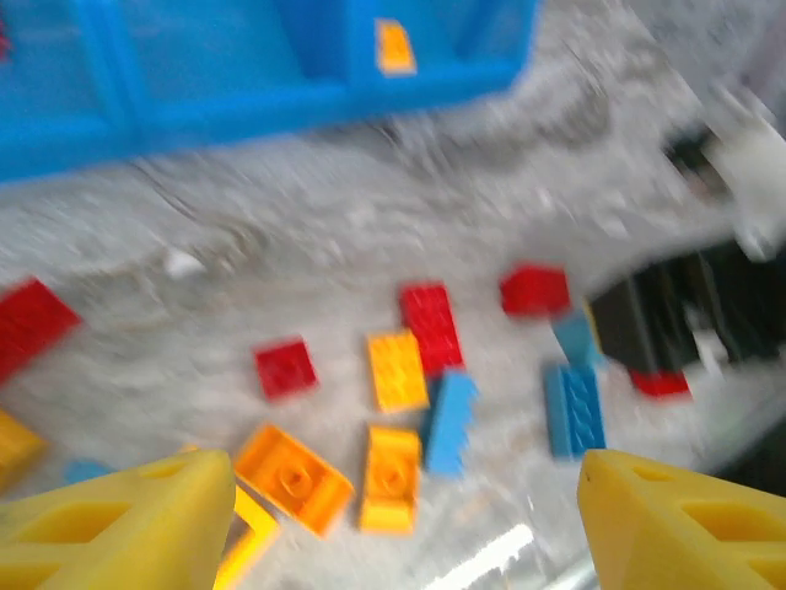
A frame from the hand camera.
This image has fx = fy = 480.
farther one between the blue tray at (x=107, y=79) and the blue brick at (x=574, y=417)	the blue brick
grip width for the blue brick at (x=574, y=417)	1.5 inches
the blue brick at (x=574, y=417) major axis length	2.5 inches
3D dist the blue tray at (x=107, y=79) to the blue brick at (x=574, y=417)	14.0 inches
